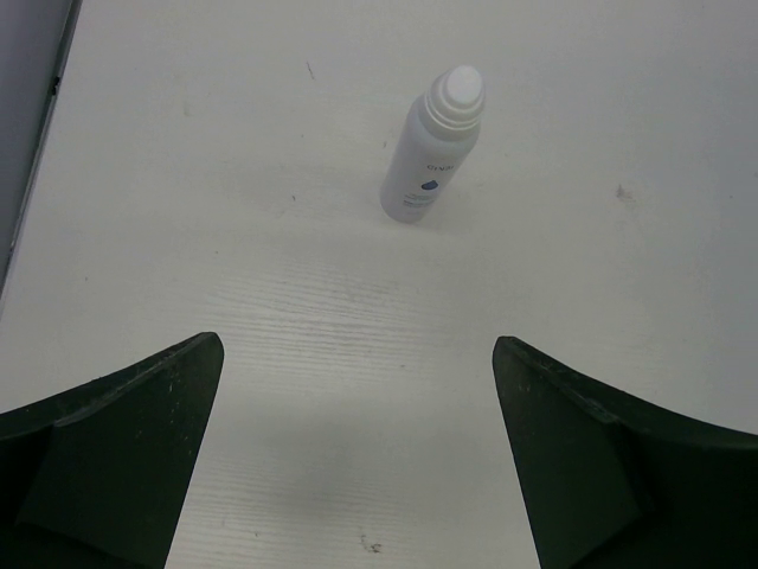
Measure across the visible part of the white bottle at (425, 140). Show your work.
Actual size ≈ 3.9 cm
Endpoints: (402, 131), (465, 156)
Apparent size = √((465 - 402)² + (156 - 131)²) = 68 px
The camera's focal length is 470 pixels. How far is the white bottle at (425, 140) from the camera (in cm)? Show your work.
Distance = focal length · actual size / apparent size = 470 · 3.9 / 68 = 27.0 cm
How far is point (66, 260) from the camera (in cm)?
34.1
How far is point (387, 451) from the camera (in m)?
0.341
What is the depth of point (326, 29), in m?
0.405
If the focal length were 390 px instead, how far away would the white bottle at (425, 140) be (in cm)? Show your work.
Distance = focal length · actual size / apparent size = 390 · 3.9 / 68 = 22.4 cm
